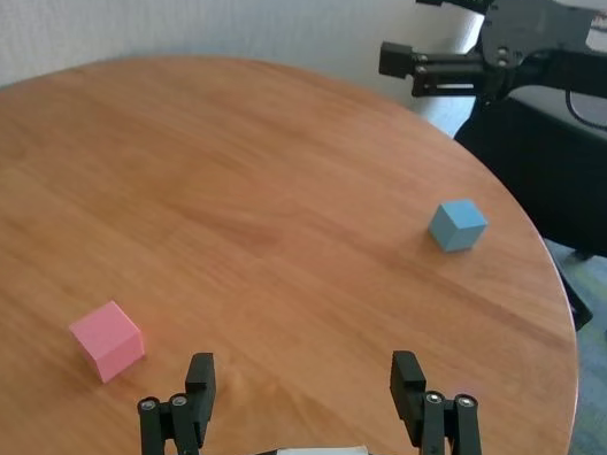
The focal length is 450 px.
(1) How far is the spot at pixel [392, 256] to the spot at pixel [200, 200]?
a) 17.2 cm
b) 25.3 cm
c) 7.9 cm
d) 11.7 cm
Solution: a) 17.2 cm
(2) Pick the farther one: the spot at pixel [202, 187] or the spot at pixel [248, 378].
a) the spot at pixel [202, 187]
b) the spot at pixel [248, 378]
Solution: a) the spot at pixel [202, 187]
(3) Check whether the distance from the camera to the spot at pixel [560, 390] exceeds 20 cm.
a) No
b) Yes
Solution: b) Yes
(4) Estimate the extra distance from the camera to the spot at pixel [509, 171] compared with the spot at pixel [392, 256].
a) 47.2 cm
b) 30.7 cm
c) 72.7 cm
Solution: c) 72.7 cm
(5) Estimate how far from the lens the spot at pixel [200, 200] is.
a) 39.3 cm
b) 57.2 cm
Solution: a) 39.3 cm
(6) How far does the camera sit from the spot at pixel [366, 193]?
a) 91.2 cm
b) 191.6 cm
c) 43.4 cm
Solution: c) 43.4 cm
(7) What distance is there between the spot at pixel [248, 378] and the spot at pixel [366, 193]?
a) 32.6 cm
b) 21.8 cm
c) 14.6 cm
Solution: b) 21.8 cm
